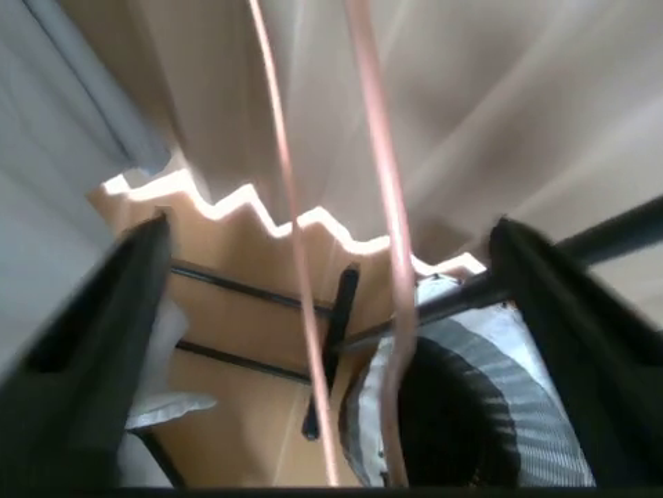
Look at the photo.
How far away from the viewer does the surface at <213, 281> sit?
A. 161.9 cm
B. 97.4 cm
B. 97.4 cm

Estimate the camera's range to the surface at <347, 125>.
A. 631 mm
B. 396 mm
A. 631 mm

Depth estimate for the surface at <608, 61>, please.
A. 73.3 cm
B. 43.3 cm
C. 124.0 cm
B. 43.3 cm

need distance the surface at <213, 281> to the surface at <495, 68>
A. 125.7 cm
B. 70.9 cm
B. 70.9 cm

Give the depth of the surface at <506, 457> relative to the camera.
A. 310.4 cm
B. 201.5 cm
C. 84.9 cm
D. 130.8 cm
C. 84.9 cm

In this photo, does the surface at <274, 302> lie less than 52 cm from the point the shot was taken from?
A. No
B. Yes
A. No

